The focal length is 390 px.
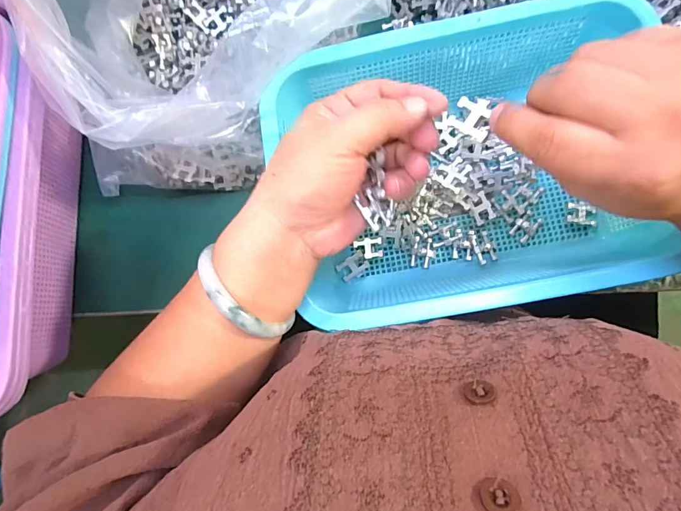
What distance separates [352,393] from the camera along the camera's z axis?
157 mm

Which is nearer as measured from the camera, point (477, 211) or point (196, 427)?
point (196, 427)

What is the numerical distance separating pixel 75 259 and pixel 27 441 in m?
0.177

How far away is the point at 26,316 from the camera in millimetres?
266

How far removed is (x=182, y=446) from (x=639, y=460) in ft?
0.639

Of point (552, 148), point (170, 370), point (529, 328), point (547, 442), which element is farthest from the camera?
point (170, 370)

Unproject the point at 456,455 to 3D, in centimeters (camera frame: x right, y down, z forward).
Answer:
(4.1, 7.1, 13.6)

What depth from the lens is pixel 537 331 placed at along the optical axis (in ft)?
0.599

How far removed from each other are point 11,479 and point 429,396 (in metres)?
0.243

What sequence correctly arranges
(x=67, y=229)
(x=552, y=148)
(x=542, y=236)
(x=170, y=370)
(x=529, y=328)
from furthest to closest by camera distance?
(x=67, y=229), (x=542, y=236), (x=170, y=370), (x=529, y=328), (x=552, y=148)

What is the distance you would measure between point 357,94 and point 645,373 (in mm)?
191

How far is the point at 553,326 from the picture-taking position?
0.612ft

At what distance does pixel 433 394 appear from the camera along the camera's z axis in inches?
6.11

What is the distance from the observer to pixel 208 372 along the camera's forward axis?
221mm

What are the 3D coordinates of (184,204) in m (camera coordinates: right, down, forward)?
(-0.140, -0.045, 0.358)

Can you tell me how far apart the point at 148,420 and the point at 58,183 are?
225 mm

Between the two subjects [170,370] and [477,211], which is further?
[477,211]

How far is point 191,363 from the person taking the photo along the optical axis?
0.723 feet

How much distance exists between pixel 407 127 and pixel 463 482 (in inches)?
6.32

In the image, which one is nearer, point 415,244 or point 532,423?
point 532,423

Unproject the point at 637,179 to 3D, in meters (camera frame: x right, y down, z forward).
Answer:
(0.117, -0.030, 0.152)

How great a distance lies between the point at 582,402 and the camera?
0.146 m

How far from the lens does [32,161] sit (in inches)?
11.00
